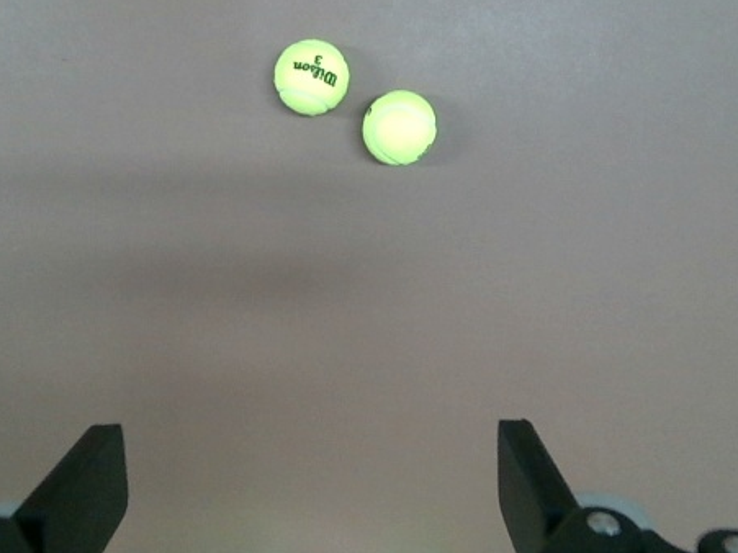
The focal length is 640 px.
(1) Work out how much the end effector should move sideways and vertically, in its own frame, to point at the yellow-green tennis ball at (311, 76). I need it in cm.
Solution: left by 2.3 centimetres, then up by 12.4 centimetres
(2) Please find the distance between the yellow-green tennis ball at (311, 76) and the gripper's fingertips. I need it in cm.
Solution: 42.8 centimetres
